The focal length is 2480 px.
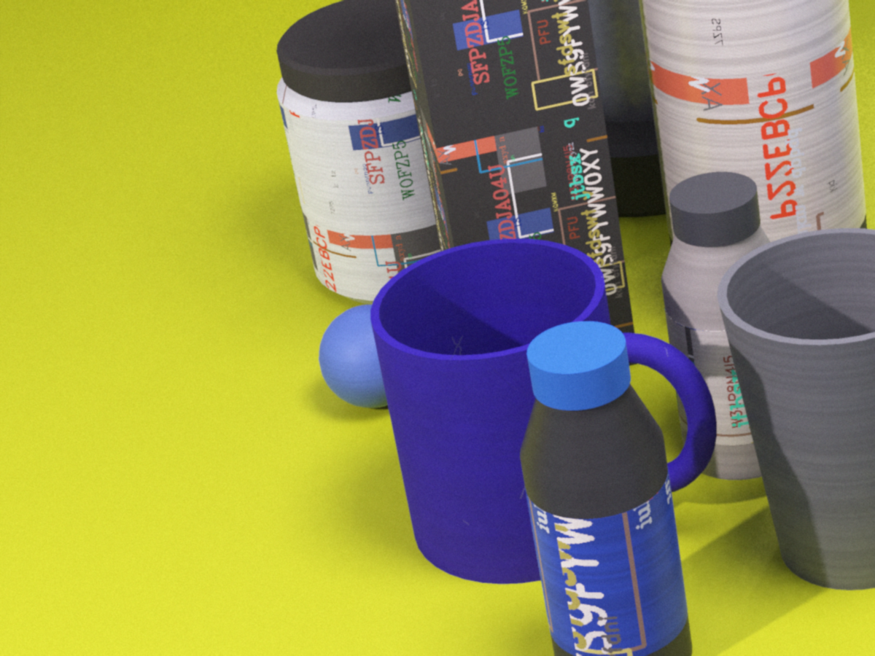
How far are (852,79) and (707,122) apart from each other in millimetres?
59

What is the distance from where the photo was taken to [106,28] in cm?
134.1

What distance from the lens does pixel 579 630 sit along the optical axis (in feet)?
2.550

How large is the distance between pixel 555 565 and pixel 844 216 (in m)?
0.229

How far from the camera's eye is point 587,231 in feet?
3.036

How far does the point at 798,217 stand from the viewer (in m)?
0.917

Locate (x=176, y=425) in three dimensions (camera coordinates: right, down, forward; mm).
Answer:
(-103, 38, 974)

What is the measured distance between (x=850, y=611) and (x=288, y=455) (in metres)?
0.238

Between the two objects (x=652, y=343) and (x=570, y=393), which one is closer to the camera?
(x=570, y=393)

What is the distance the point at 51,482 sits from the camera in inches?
37.49

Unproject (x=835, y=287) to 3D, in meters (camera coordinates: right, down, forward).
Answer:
(0.132, -0.013, 0.821)

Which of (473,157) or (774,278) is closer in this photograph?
(774,278)

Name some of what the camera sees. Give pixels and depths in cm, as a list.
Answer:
- mug [492,393]: 80.9 cm

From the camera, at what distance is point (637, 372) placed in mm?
952

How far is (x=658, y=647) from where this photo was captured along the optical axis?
30.71 inches

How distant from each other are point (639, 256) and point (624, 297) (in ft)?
0.301

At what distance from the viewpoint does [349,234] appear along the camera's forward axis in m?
1.009

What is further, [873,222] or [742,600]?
[873,222]
